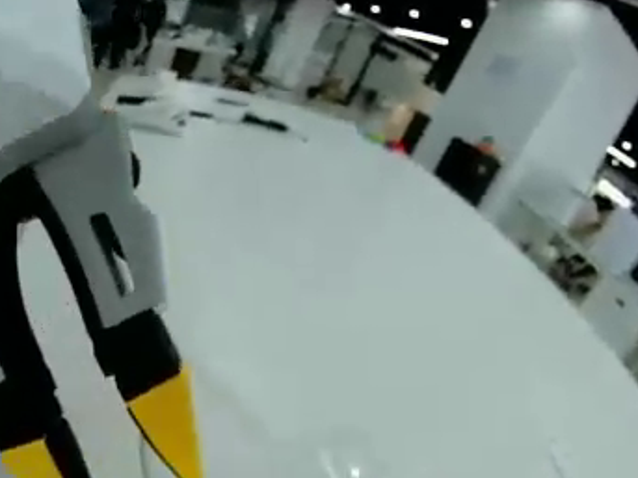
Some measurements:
The bag located at 343,475 lies at roughly 28.2 centimetres from the camera.
The white pillar located at 536,73 lies at roughly 212.5 centimetres from the camera.
From where the picture was taken, the spot at pixel 583,146 is about 209.9 centimetres away.
The spot at pixel 397,212 has a depth from the camera of 103.3 centimetres.
Between the spot at pixel 599,79 and the spot at pixel 358,424, the greater distance from the camera belongs to the spot at pixel 599,79.
The scene depth at the spot at pixel 265,181 is 84.6 centimetres.
The spot at pixel 505,114 sits 231.7 centimetres from the camera.
